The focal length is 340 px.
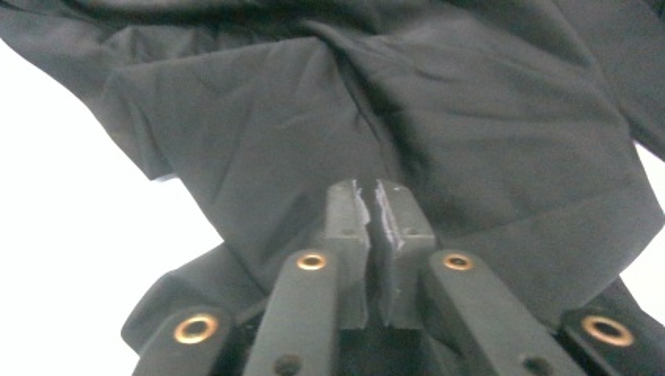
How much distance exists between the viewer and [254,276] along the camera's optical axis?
10.0 cm

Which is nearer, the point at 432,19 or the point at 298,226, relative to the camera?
the point at 298,226

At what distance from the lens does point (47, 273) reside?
0.100 meters

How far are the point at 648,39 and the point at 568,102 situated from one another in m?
0.074

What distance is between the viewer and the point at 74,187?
0.114 meters

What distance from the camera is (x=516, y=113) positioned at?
0.134 meters

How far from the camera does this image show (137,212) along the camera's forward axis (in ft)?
0.368

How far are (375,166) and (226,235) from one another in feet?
0.184

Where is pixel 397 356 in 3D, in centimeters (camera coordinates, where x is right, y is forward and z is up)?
(1.8, 9.4, -4.7)

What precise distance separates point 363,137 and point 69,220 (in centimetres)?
10.2

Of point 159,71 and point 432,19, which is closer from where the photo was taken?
point 159,71

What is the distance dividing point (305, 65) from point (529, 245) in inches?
4.12

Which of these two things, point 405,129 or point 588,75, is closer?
point 405,129

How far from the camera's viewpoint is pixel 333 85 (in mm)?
135

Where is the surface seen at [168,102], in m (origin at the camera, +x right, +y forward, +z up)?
(-0.054, 0.113, 0.028)

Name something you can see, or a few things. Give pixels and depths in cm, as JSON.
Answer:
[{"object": "cloth", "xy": [471, 118], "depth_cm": 12.9}]

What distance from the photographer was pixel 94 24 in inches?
5.36

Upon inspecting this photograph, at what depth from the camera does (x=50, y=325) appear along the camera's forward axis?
0.093 meters
